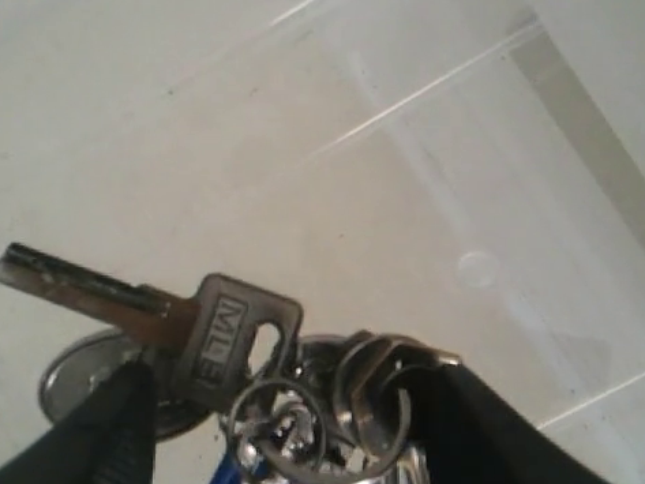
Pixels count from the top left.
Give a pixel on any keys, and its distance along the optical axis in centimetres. (228, 331), 12.5cm
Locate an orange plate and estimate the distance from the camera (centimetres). This photo doesn't show any orange plate.
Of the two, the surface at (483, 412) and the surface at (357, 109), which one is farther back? Looks like the surface at (357, 109).
